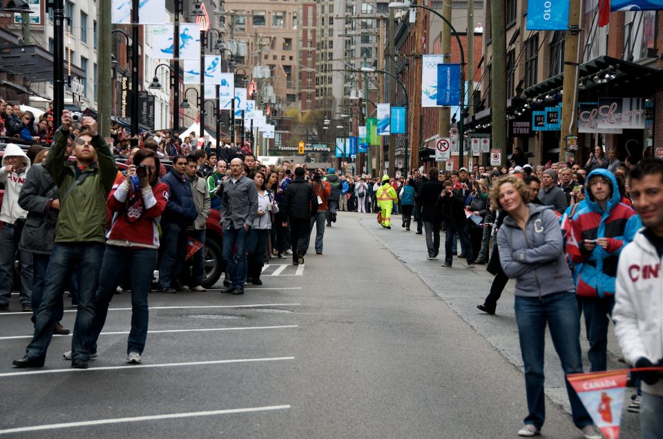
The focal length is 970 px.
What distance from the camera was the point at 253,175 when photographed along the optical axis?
16344 millimetres

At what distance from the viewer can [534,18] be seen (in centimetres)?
2067

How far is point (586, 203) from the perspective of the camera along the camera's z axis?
7.66 m

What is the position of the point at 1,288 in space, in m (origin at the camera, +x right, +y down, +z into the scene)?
(-4.15, 0.87, 12.20)

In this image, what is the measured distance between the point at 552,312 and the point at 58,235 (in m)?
4.26

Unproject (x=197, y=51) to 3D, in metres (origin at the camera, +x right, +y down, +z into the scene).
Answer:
(-4.07, -5.10, 29.36)

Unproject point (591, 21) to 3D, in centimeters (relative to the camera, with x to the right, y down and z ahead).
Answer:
(763, -581, 2841)

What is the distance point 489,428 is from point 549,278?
1.11 metres

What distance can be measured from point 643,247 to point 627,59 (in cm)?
2213

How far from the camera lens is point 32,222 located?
10.5m

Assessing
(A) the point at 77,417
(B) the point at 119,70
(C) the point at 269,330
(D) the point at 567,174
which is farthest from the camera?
(B) the point at 119,70

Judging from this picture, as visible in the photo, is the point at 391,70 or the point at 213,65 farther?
the point at 391,70

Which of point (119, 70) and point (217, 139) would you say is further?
point (119, 70)

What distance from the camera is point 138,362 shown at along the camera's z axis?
8.76m

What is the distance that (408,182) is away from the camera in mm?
37031

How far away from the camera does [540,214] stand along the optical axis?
265 inches

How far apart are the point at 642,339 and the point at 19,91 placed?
115ft

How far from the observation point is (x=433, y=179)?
22.5 meters

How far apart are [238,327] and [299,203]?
339 inches

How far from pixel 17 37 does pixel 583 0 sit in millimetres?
20472

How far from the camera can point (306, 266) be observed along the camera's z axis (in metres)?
19.4

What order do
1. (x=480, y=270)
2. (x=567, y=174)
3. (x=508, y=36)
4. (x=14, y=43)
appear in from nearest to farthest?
1. (x=567, y=174)
2. (x=480, y=270)
3. (x=14, y=43)
4. (x=508, y=36)

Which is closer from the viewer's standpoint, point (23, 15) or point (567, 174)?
point (567, 174)
